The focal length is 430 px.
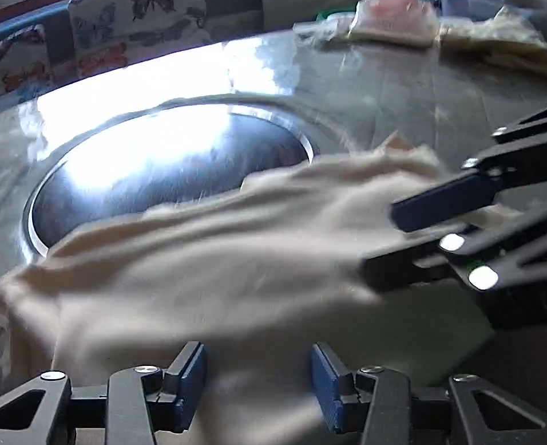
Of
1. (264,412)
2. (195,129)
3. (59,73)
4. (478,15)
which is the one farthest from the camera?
(59,73)

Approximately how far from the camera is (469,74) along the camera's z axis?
470 mm

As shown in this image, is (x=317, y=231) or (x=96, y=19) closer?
(x=317, y=231)

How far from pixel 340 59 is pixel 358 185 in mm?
330

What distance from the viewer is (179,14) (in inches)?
66.20

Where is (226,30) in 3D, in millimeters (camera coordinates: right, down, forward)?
(-215, -908, 1856)

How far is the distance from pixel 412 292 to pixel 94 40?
1.81 meters

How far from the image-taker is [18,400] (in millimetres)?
76

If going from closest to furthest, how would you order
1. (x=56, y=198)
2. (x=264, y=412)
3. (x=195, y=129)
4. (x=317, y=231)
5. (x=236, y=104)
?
1. (x=264, y=412)
2. (x=317, y=231)
3. (x=56, y=198)
4. (x=195, y=129)
5. (x=236, y=104)

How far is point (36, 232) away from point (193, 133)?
0.544 feet

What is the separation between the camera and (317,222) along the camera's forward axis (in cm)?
23.0

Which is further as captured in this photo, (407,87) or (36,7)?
(36,7)

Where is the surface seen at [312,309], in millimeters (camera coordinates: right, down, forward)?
(16, 36, 173)

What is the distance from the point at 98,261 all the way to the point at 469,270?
0.17m

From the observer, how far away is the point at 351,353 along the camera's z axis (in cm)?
16.4

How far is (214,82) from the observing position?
0.48 m

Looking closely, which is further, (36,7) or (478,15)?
(36,7)

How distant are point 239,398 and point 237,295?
0.162ft

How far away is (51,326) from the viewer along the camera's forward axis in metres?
0.17

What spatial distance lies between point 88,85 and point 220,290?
47.6 cm

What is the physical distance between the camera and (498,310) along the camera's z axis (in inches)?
4.22

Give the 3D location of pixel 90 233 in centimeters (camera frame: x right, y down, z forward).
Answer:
(-9.8, 0.5, 21.4)

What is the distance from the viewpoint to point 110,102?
46.7cm
